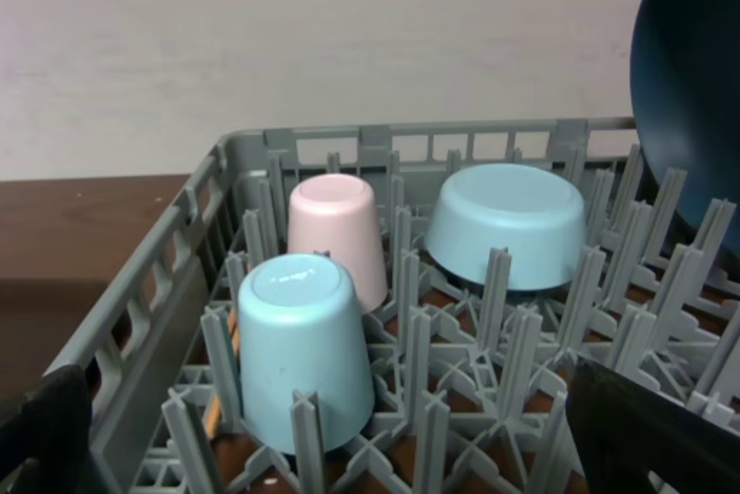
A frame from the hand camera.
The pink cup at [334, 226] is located twenty centimetres from the end effector's fingertips.
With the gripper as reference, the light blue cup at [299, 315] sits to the left.
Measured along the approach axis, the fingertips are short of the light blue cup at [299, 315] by ten centimetres.
